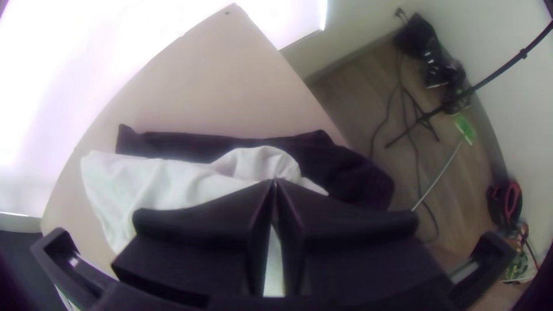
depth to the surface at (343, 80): 45.4 inches.
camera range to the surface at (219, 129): 8.9 inches.
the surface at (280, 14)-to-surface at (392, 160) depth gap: 19.6 inches.
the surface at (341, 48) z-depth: 37.4 inches.
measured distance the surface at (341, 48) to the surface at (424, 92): 27.5 inches.
